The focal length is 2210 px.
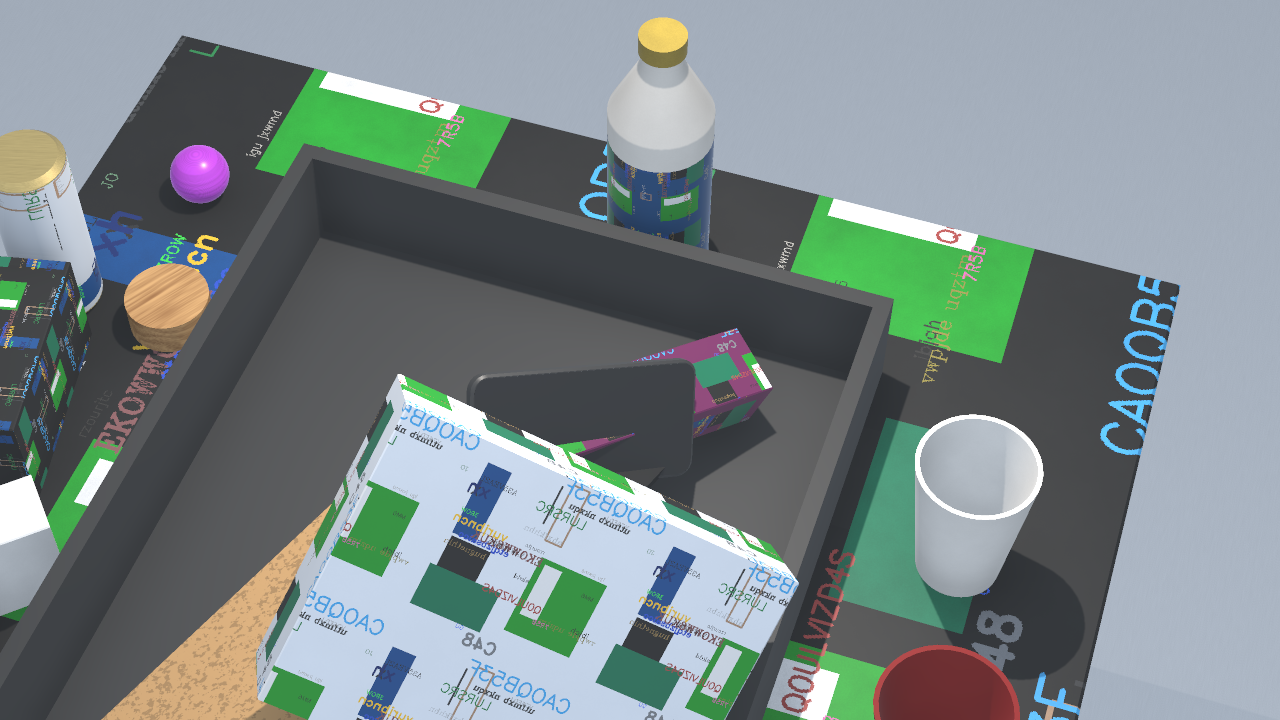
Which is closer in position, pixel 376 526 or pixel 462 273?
pixel 376 526

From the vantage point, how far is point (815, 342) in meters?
1.415

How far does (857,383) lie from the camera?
52.49 inches

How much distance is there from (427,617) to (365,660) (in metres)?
0.038

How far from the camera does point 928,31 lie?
2.514 metres

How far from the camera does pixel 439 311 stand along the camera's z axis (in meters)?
1.457

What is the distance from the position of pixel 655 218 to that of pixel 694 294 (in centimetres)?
5.6

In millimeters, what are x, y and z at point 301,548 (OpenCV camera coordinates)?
(-195, 109, 1272)

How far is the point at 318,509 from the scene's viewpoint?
4.462 ft

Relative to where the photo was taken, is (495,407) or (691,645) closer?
(691,645)

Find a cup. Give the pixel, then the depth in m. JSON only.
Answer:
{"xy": [974, 484], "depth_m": 1.326}

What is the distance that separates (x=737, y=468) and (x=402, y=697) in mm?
338

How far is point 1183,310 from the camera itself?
2.267m

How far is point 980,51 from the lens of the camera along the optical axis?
2495mm

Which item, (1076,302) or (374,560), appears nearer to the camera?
(374,560)

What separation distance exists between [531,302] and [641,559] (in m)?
0.376

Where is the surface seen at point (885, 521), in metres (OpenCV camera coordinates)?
(0.151, 0.100, 1.362)

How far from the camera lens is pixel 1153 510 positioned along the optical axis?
6.940 feet

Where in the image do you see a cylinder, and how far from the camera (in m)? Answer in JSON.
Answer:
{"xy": [165, 305], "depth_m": 1.430}
